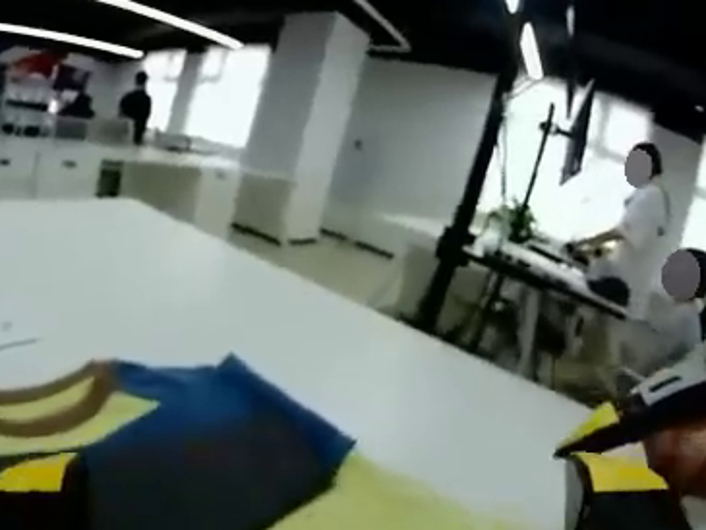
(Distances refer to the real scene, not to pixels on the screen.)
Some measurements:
Based on this photo, what's the distance between the point at (132, 47) and the point at (10, 498)? Answer in a sentence. Answer: The direct distance between the point at (132, 47) and the point at (10, 498) works out to 724.2 cm.
What's the 3D distance the point at (144, 436) to the point at (159, 469)? Reply in plain English. Answer: Straight-line distance, the point at (144, 436) to the point at (159, 469): 3.4 cm.
From the camera, how far is the point at (132, 47)? Answer in a sentence. Answer: Relative to the camera, the point at (132, 47) sits at a depth of 529.7 cm.
distance from camera to the point at (10, 498)? Answer in a sentence. Answer: The camera sees the point at (10, 498) at a depth of 5.8 cm.
From the point at (173, 519), how far is the point at (91, 175)? Answer in a sentence. Answer: A straight line from the point at (173, 519) to the point at (91, 175) would be 236.1 cm long.
Tell me the distance from the camera to the point at (173, 519). Answer in a sentence. Answer: The estimated depth of the point at (173, 519) from the camera is 17.8 cm.
I want to know how far the point at (159, 469) is from the camera. Answer in a sentence. Answer: The estimated depth of the point at (159, 469) from the camera is 21.0 cm.
Next: the point at (144, 436) or the point at (91, 175), which is closer to the camera? Answer in a sentence. Answer: Looking at the point at (144, 436) and the point at (91, 175), what sits nearer the lens is the point at (144, 436).
